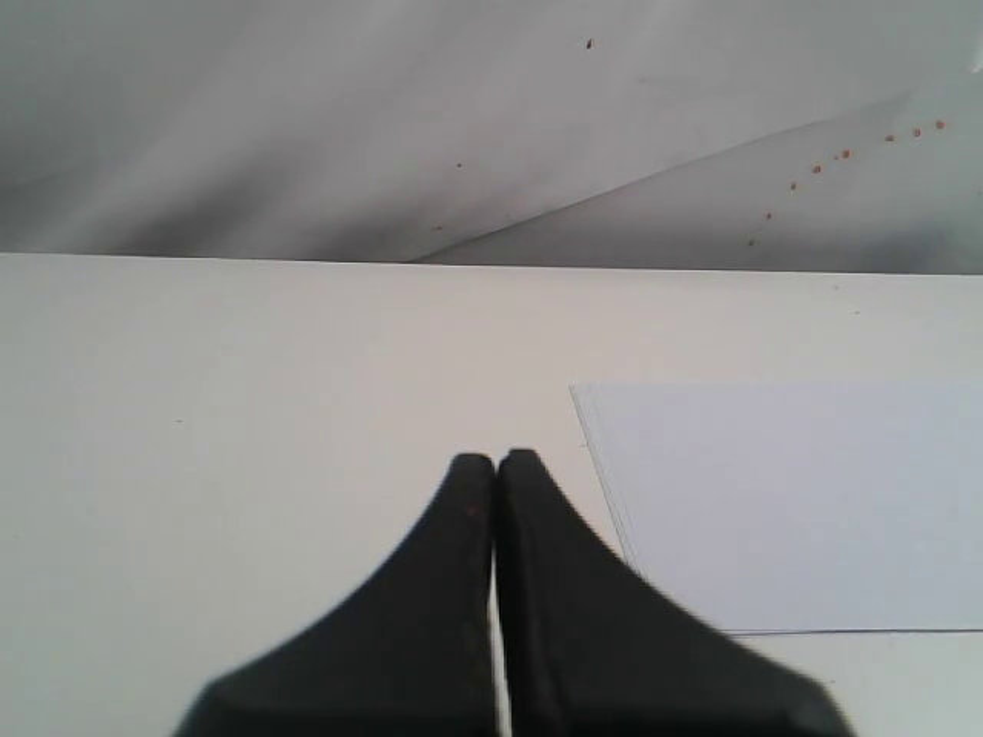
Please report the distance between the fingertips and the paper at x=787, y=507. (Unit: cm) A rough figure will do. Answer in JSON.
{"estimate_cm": 37}
